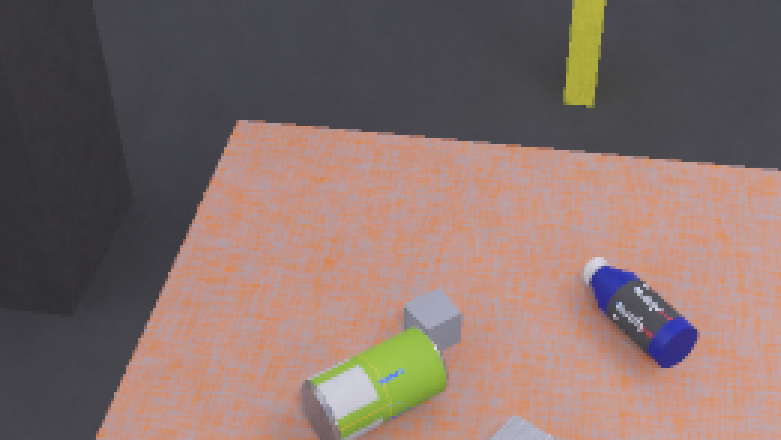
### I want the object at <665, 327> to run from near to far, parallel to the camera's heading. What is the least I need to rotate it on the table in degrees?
31°

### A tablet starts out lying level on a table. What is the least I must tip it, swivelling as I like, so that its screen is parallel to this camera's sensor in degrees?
49°

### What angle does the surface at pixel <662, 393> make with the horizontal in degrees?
0°

